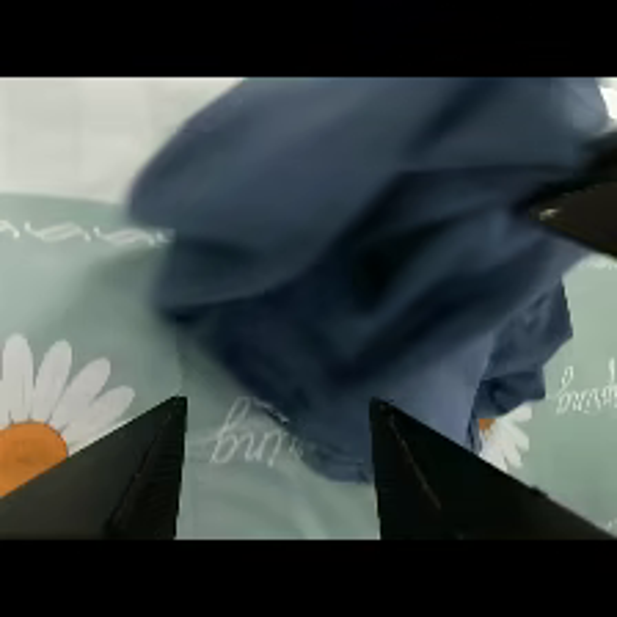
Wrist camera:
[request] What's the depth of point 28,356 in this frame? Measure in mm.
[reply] I'd estimate 311 mm.
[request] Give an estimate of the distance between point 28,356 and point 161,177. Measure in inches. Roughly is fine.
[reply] Close to 5 in.
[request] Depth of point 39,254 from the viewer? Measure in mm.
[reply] The depth is 322 mm.
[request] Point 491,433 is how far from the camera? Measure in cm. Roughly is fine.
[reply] 48 cm.
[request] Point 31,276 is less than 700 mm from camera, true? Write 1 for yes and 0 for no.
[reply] 1
